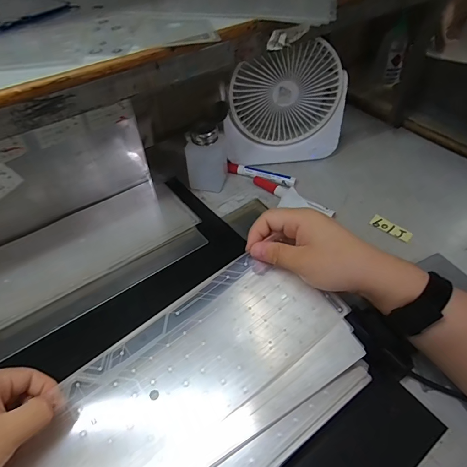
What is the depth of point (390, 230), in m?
0.479
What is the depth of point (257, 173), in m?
0.550
